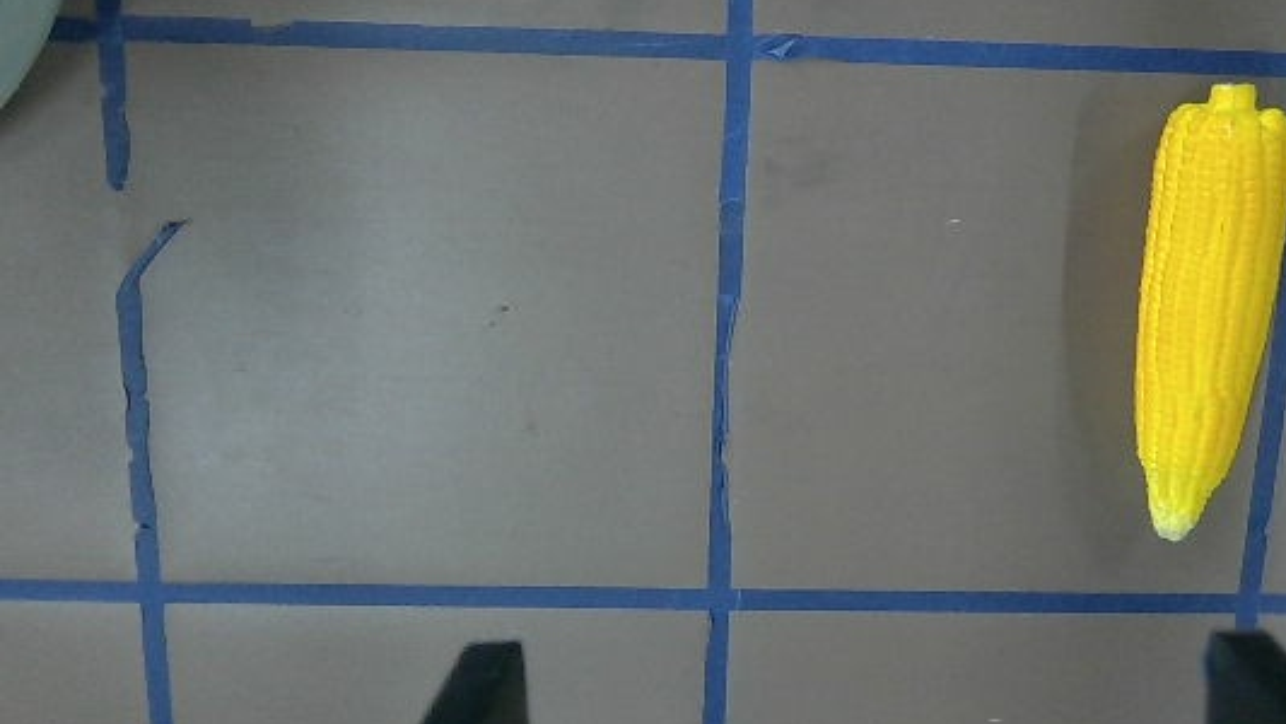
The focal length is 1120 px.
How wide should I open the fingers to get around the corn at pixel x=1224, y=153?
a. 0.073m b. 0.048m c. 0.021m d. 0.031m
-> b
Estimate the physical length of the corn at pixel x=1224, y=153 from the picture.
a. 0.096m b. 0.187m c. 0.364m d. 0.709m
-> b
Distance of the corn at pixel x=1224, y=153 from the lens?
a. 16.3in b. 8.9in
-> a
